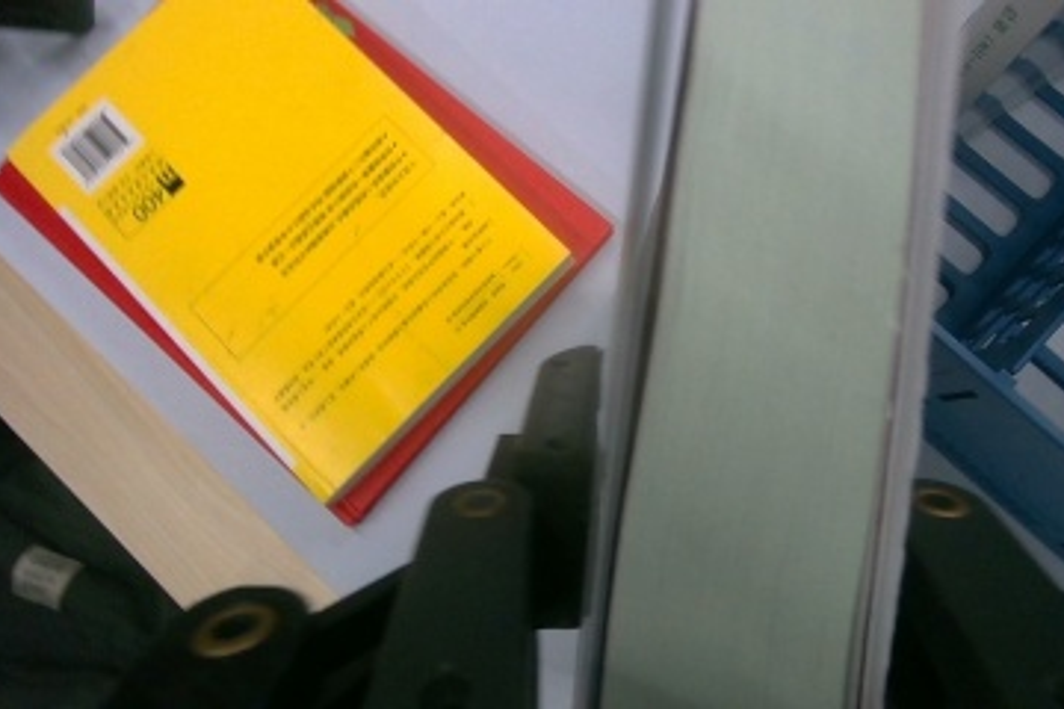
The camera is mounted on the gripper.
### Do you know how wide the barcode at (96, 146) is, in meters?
The breadth of the barcode at (96, 146) is about 0.034 meters.

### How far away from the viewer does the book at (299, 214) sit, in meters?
Looking through the camera, the book at (299, 214) is about 0.274 meters away.

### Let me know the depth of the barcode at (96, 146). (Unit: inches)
Along the camera's viewing axis, the barcode at (96, 146) is 11.2 inches out.

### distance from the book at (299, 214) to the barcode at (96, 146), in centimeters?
The real-world distance between the book at (299, 214) and the barcode at (96, 146) is approximately 10.2 centimeters.

